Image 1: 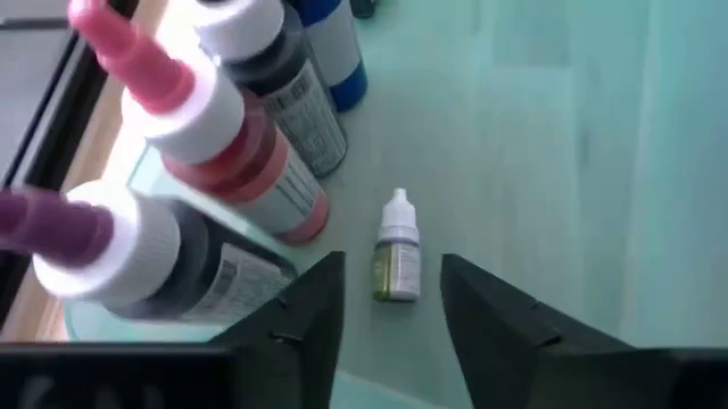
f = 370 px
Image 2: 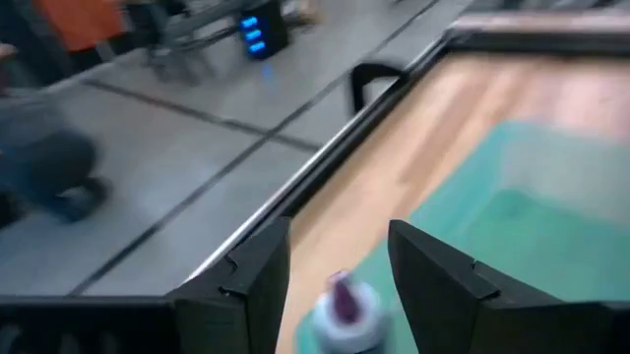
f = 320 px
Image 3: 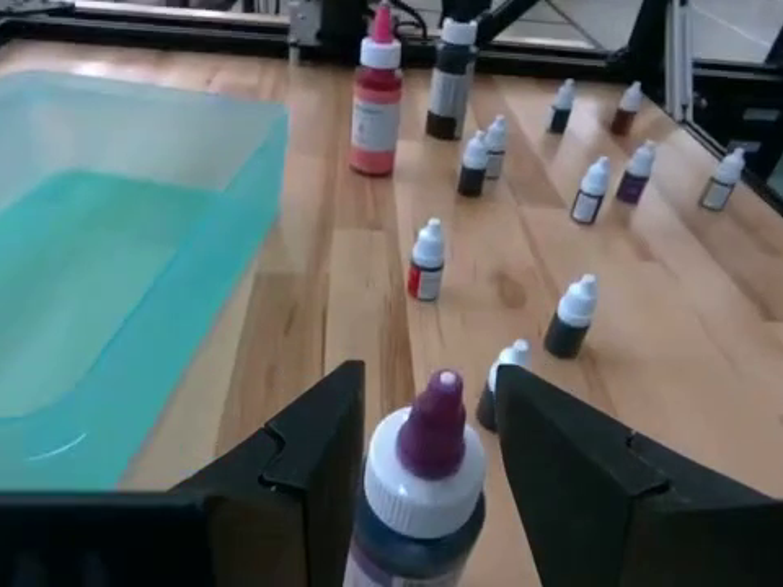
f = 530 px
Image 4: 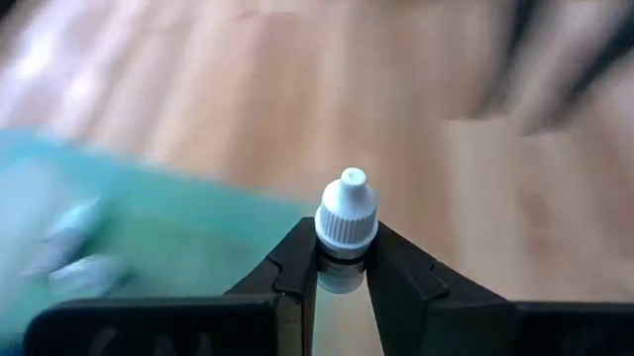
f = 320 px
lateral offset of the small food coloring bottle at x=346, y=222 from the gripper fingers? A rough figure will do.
Probably 3 mm to the left.
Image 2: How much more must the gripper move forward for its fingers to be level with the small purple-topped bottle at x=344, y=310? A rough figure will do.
About 12 mm, forward only.
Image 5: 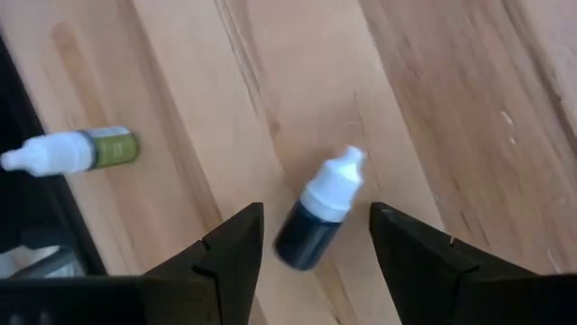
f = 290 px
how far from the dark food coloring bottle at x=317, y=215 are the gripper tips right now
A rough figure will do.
Around 7 mm to the dark food coloring bottle at x=317, y=215.
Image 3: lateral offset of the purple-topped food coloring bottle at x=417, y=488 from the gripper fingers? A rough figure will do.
It comes to 5 mm to the left.
